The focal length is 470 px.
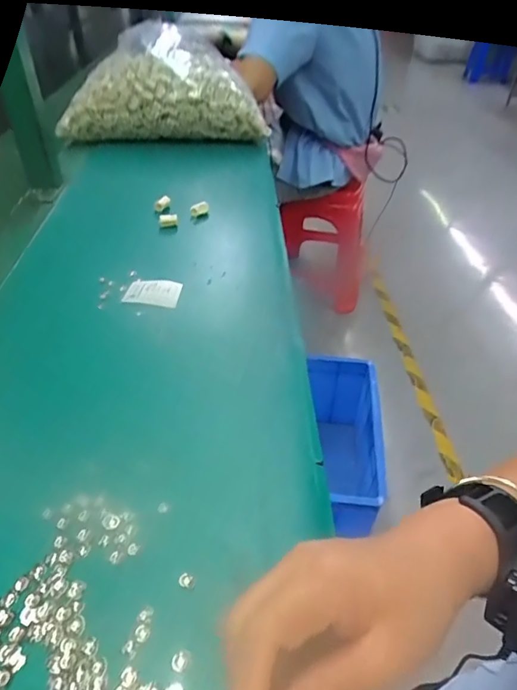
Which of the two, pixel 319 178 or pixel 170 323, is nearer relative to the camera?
pixel 170 323

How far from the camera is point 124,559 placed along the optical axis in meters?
0.283

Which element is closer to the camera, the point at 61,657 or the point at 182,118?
the point at 61,657

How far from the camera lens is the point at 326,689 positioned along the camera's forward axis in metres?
0.185

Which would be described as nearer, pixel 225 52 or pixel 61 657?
pixel 61 657

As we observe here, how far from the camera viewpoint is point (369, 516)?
2.925 feet

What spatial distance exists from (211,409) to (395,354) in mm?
1400

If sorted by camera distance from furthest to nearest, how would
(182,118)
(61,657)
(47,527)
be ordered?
1. (182,118)
2. (47,527)
3. (61,657)

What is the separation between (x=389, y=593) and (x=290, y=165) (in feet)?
4.466

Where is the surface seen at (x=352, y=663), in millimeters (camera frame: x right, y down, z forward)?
(38, 128, 190)

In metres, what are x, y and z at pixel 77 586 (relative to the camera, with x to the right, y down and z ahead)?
(-0.104, 0.138, 0.270)

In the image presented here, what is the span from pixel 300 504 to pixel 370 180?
1295 millimetres

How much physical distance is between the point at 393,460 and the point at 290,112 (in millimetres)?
1010

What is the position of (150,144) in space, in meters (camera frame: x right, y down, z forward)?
(-0.199, -0.369, 0.871)

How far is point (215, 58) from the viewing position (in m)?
0.888

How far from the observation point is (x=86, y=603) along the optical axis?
264 millimetres

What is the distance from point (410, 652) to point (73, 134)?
896 millimetres

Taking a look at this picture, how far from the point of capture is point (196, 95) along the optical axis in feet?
2.698

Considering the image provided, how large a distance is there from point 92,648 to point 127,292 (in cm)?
31.9

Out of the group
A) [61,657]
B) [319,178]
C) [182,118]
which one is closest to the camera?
[61,657]

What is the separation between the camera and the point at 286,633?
0.186 meters

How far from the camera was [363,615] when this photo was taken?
19.4 cm

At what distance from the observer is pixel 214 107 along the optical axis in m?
0.824
